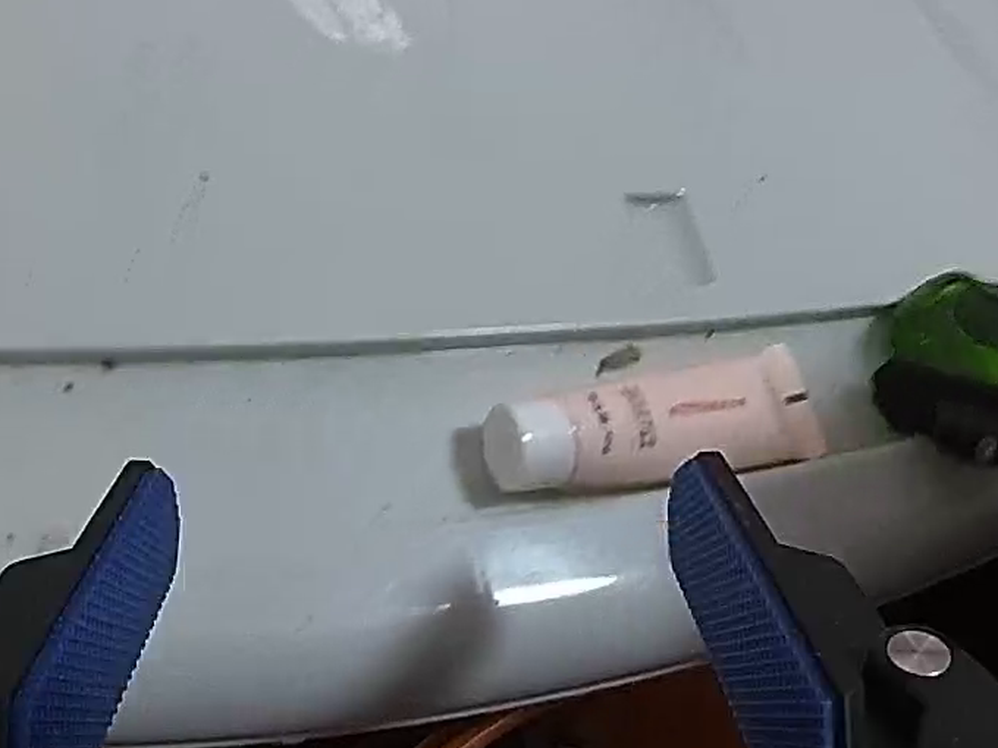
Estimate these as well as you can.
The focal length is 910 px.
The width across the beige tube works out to 0.022 m.
